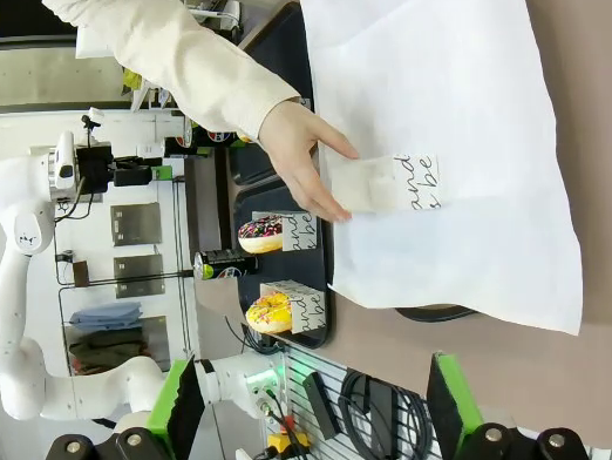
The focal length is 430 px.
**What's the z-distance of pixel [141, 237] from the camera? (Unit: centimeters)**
339.0 centimeters.

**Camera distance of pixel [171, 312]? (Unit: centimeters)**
351.4 centimeters.

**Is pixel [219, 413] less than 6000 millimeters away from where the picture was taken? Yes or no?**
Yes.

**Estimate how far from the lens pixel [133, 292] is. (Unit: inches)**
132.9 inches.

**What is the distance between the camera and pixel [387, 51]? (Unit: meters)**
0.410 meters.

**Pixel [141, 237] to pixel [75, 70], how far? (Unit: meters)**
1.556 meters.

